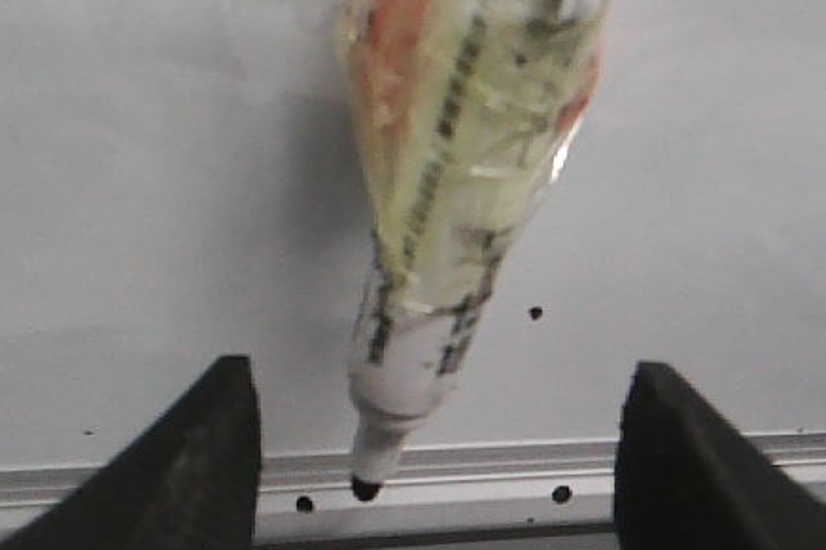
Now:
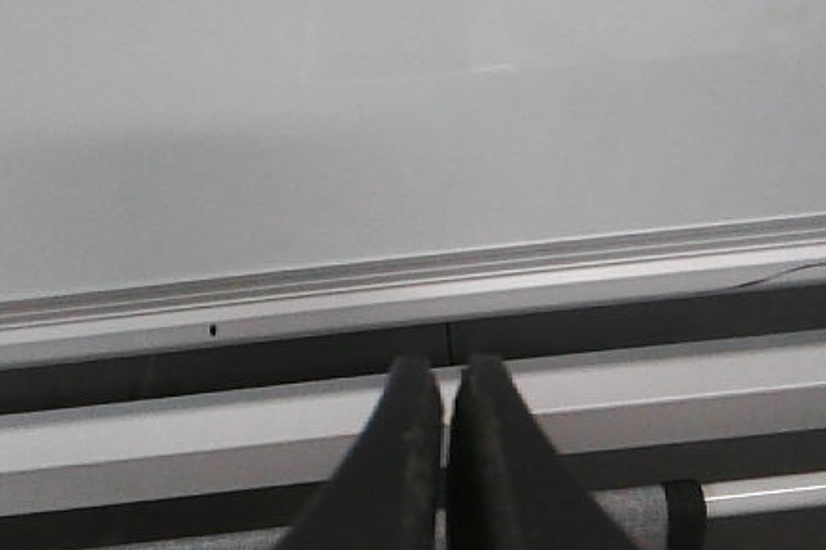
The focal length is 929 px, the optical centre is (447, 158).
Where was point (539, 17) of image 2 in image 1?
out of view
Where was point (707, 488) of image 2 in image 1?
out of view
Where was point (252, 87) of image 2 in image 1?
out of view
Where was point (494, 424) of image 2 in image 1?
on the gripper
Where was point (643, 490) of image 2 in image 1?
out of view
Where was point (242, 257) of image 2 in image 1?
out of view
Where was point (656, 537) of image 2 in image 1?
out of view
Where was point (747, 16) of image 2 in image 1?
out of view
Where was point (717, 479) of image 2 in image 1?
out of view
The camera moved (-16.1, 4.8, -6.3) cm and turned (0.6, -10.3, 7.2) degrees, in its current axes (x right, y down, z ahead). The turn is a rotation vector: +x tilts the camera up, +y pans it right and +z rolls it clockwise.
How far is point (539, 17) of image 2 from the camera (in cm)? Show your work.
Match in image 1: out of view, so can't triangulate
Estimated depth ≈ 18.6 cm
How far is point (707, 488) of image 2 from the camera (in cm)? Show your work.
Match in image 1: out of view, so can't triangulate
Estimated depth ≈ 29.0 cm
